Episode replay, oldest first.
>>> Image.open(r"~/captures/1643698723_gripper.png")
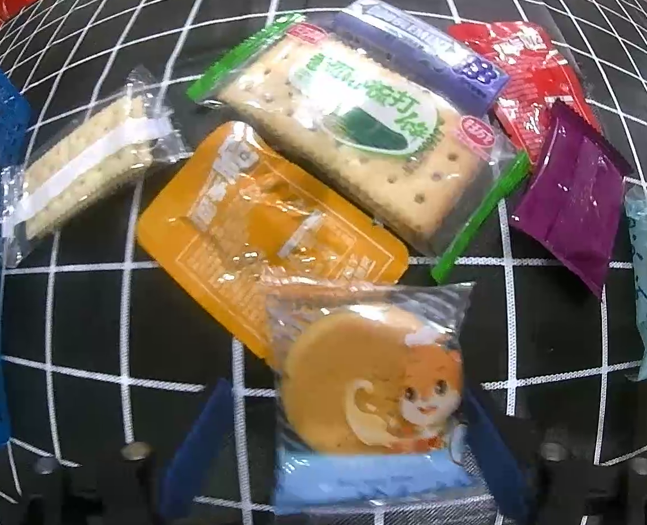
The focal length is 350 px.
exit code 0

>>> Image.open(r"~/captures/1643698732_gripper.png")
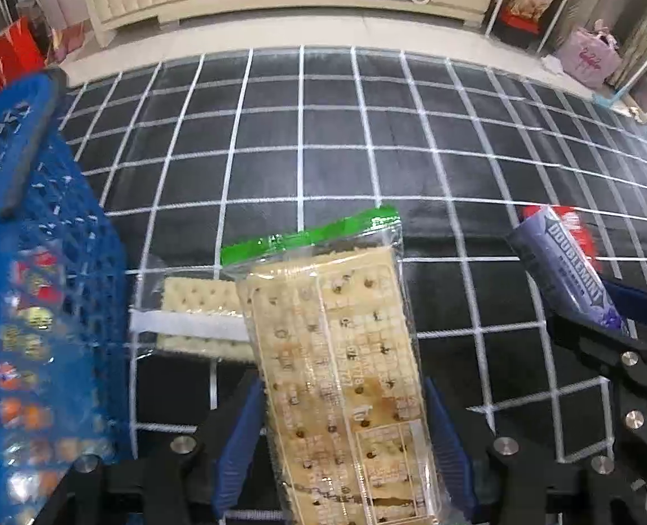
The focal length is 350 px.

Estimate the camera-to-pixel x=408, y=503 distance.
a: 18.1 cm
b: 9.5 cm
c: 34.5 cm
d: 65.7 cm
b: 9.5 cm
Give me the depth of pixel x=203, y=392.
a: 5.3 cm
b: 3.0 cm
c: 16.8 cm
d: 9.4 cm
c: 16.8 cm
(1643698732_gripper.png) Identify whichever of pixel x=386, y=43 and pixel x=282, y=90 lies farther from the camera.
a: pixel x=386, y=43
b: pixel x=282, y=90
a: pixel x=386, y=43
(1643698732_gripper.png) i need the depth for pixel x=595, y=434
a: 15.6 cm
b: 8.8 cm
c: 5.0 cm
a: 15.6 cm
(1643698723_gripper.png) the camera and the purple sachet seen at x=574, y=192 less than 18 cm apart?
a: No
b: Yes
b: Yes
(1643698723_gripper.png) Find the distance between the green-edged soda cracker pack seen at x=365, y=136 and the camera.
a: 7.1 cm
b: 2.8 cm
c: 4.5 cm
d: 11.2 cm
d: 11.2 cm
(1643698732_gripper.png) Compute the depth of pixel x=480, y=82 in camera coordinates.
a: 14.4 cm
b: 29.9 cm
b: 29.9 cm
